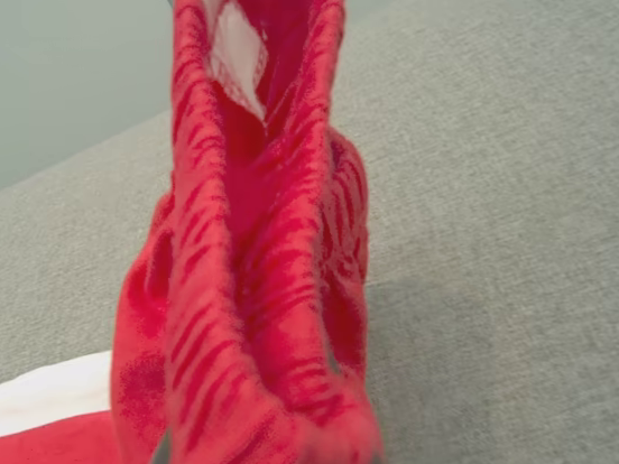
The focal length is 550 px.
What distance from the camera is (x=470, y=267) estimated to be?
19.6 cm

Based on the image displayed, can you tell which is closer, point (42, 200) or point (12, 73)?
point (42, 200)

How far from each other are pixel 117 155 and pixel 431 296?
253 mm

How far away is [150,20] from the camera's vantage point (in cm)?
66.9

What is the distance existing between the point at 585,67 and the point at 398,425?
0.562 feet

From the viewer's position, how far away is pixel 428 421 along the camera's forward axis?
6.49 inches

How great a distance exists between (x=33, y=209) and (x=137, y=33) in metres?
0.395

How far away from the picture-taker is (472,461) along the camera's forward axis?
15.4 centimetres

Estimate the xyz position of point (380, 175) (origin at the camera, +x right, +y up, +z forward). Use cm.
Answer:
(2.9, 2.3, 24.2)

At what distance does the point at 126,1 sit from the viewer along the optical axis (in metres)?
0.651

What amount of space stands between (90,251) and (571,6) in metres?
0.265

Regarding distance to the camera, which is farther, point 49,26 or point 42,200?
point 49,26

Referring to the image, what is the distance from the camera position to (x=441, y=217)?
215 mm

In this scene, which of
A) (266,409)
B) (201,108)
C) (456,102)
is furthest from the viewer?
(456,102)

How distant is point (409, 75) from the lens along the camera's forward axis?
28.9 centimetres

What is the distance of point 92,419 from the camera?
0.644 feet

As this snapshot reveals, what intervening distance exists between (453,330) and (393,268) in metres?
0.034

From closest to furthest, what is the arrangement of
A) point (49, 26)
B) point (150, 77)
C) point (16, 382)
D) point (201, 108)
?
point (201, 108) < point (16, 382) < point (49, 26) < point (150, 77)

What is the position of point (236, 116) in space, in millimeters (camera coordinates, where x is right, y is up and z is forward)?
(-14, 21, 105)

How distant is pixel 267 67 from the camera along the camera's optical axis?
0.113 m

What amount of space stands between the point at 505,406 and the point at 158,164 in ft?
0.779

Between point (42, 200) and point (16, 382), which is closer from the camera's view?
point (16, 382)

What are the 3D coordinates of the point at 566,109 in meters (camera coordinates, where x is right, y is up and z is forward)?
(0.099, 0.047, 0.233)
